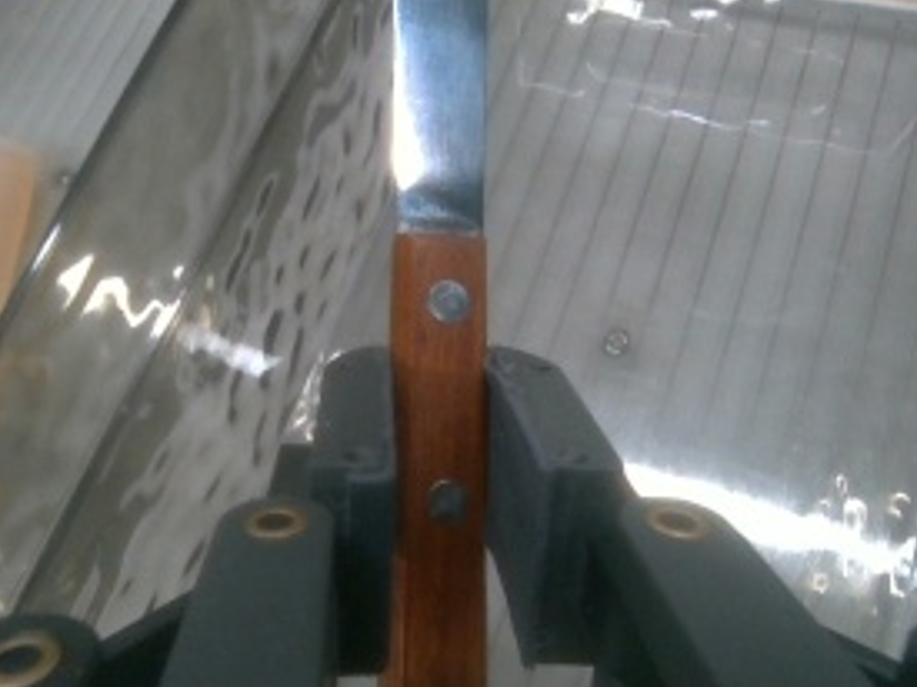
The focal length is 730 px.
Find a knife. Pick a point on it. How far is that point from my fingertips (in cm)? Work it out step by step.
Where the fingertips would meet: pixel (429, 399), depth ~ 11.2 cm
Knife: pixel (435, 675), depth ~ 8.3 cm
Ahead = object depth - fingertip depth = 8.3 - 11.2 = -2.9 cm
Right of the fingertips ~ -0.2 cm
Down from the fingertips ~ 3.0 cm
Straight-line distance = sqrt(ahead**2 + right**2 + down**2) = sqrt((-2.9)**2 + (-0.2)**2 + 3.0**2) = 4.2 cm
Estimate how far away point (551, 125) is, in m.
0.216
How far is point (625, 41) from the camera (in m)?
0.222
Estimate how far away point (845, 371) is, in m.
0.178
